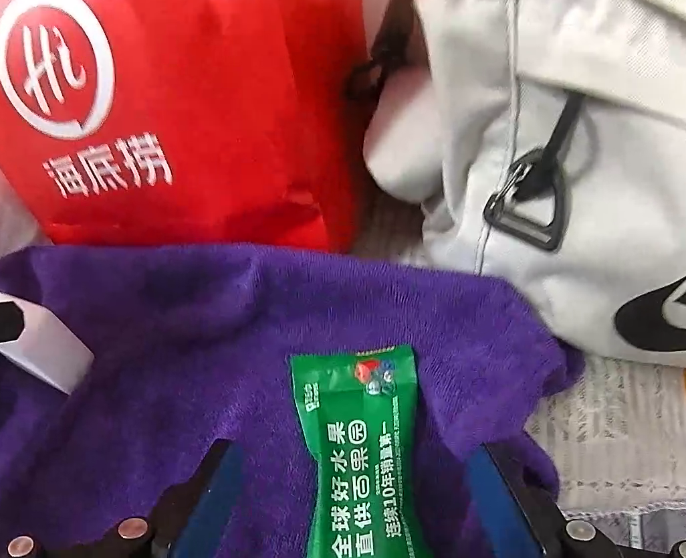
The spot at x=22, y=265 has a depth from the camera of 24 cm.
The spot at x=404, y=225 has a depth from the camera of 25 cm.
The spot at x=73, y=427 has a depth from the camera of 18 cm.
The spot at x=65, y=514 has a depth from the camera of 15 cm.
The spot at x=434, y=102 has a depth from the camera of 16 cm.
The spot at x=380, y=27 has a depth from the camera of 19 cm.
